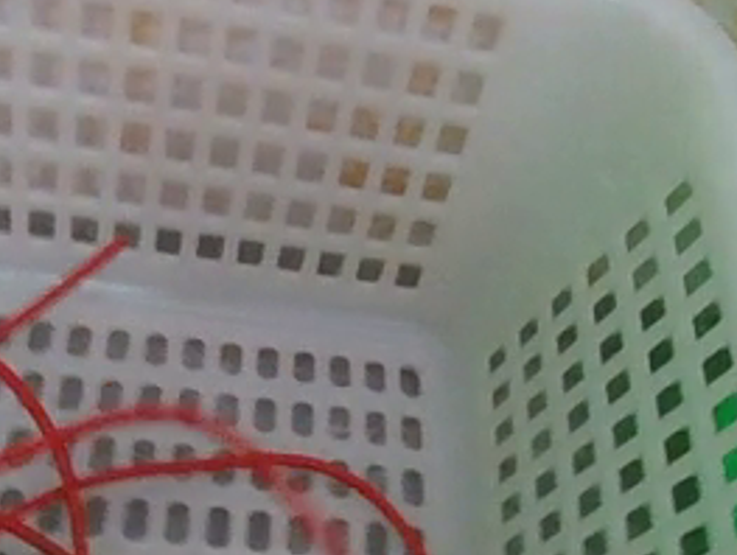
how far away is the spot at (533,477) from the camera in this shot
247 mm or so.
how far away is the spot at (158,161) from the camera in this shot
269 mm or so.
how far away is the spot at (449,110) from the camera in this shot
263 mm or so.
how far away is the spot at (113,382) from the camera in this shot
268 mm or so.
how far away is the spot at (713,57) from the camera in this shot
237 mm or so.
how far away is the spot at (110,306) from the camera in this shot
280 mm or so.
